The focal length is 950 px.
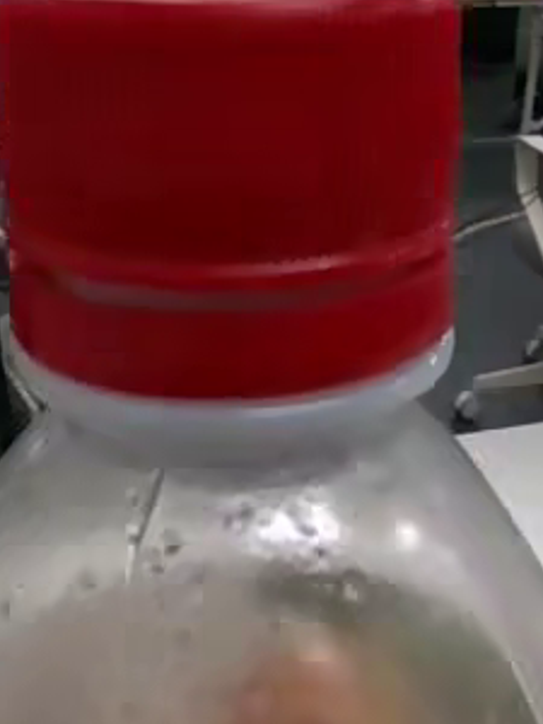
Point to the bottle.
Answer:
(247, 701)

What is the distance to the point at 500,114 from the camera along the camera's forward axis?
582.4 centimetres

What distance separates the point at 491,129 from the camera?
5.586 meters

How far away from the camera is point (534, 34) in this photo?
18.013ft

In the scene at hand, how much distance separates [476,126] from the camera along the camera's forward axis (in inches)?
221.61
